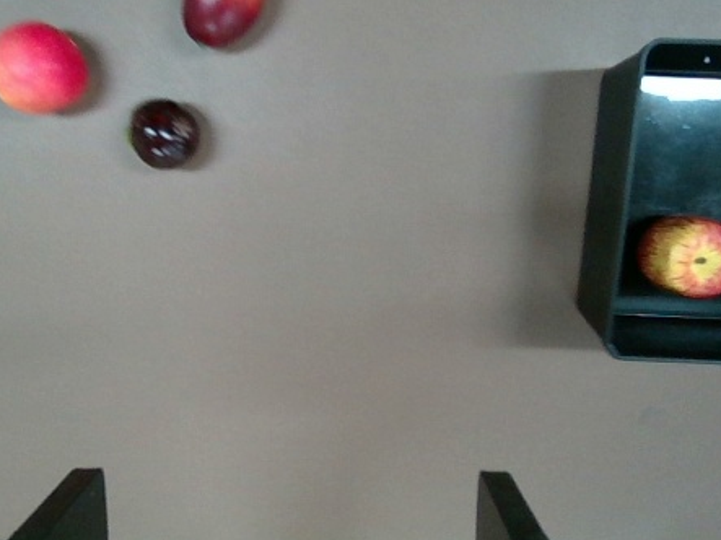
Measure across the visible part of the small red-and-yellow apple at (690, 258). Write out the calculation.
Physical size: about 6.4 cm
Endpoints: (685, 294), (696, 217)
Apparent size = sqrt((696 - 685)^2 + (294 - 217)^2) = 78 px
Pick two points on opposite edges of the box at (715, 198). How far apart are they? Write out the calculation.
Physical size: about 24.2 cm
Endpoints: (710, 362), (720, 41)
Apparent size = sqrt((720 - 710)^2 + (362 - 41)^2) = 321 px
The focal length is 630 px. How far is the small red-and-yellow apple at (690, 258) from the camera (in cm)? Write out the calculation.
Distance = focal length * physical size / apparent size = 630 * 6.4 / 78 = 51.7 cm
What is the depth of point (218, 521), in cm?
65.2
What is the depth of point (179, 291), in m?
0.605
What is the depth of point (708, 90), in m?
0.541
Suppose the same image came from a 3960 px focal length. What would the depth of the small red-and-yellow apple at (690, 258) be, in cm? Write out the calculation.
Distance = focal length * physical size / apparent size = 3960 * 6.4 / 78 = 324.9 cm
